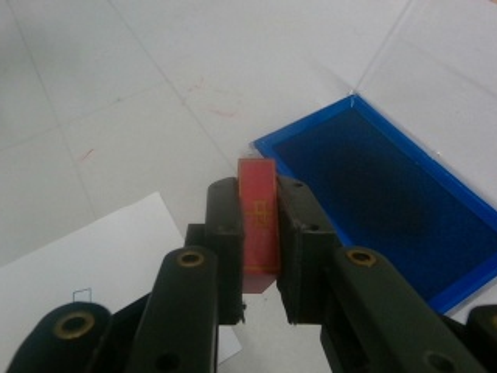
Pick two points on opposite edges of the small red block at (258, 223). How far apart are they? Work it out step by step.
Physical size ≈ 3.4 cm
Edges: (257, 157), (259, 274)
Size in the image = √((259 - 257)² + (274 - 157)²) = 117 px
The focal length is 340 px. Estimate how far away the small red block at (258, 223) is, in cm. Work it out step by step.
Distance from the camera = focal length · physical size / size in the image = 340 · 3.4 / 117 = 9.9 cm
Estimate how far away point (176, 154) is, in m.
0.234
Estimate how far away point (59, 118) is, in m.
0.260
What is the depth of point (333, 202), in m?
0.186
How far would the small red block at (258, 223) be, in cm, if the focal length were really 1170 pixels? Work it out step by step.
Distance from the camera = focal length · physical size / size in the image = 1170 · 3.4 / 117 = 34.0 cm
